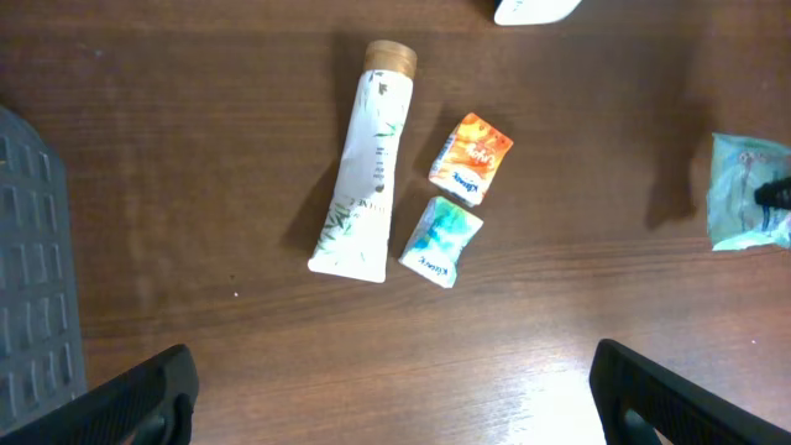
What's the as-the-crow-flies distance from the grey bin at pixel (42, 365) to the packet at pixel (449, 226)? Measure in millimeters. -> around 314mm
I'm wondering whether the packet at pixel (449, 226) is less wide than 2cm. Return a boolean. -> false
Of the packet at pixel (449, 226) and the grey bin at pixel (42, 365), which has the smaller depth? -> the grey bin
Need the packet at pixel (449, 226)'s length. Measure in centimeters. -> around 7.2cm
